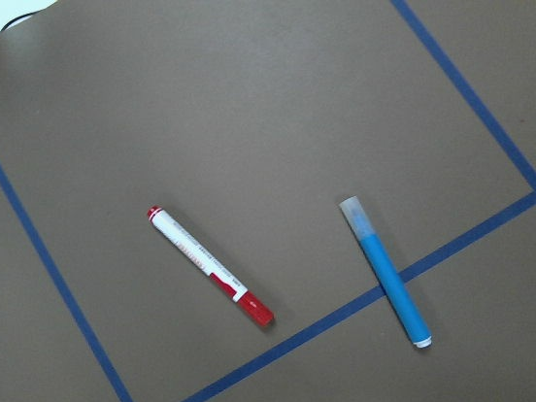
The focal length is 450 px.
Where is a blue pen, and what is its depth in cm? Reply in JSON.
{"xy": [388, 277], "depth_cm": 36.3}
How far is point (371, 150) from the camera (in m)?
0.38
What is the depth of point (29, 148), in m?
0.43
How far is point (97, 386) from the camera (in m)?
0.40
